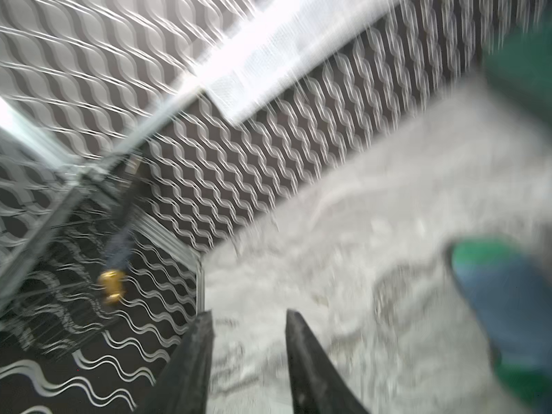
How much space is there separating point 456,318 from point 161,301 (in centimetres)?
58.9

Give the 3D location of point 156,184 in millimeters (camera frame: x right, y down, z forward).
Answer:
(-333, -61, 608)

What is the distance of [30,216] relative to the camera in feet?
1.226

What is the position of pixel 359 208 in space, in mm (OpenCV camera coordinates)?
(186, 2, 558)

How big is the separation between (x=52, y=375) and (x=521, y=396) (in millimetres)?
601

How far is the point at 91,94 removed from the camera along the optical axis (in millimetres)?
456

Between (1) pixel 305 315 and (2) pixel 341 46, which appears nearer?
(1) pixel 305 315

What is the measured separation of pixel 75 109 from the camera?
46.1 cm

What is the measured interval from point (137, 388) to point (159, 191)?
0.415m

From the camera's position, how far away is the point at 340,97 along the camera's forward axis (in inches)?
23.93

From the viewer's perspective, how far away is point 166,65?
1.544 ft

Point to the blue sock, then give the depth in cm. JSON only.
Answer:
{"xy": [515, 305], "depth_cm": 34.8}

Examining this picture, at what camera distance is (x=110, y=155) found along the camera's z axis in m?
0.504

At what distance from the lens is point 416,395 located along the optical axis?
33.9 centimetres

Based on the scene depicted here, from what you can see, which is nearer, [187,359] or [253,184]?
[187,359]

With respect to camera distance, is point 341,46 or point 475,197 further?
point 341,46

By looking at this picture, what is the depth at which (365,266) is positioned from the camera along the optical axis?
471 millimetres

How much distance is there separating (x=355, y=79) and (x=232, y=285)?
582 mm
